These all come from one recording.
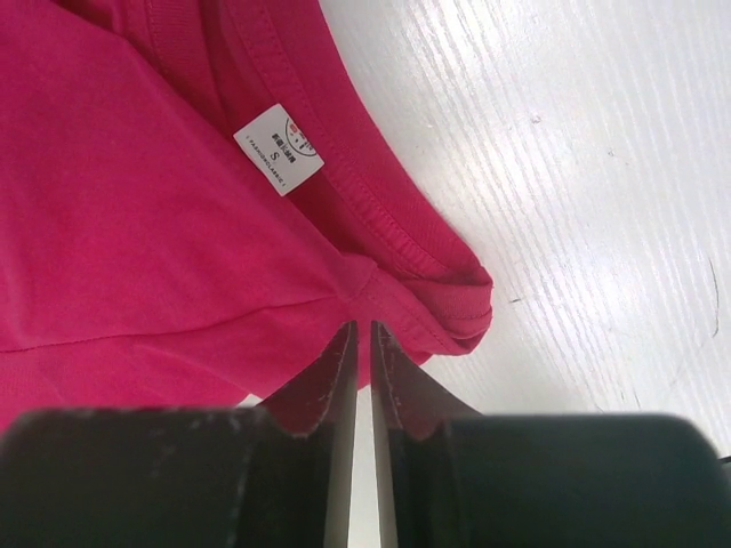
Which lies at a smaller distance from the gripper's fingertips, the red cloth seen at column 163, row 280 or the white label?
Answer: the white label
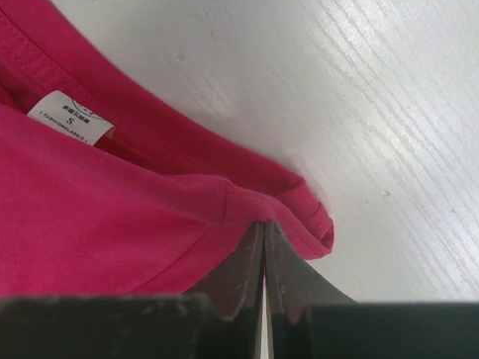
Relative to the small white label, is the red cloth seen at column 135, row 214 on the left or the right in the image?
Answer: right
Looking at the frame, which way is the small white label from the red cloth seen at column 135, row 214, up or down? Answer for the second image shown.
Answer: up
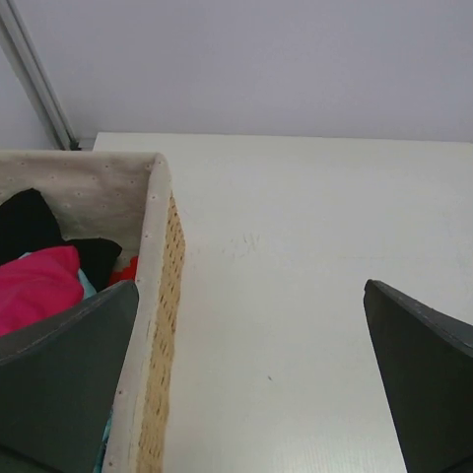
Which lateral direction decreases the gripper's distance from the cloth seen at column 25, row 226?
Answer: left
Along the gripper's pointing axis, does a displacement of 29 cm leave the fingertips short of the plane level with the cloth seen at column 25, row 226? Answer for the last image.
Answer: no
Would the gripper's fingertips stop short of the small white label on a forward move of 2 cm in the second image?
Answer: yes
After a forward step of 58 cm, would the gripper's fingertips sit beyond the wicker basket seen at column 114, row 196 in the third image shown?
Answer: yes
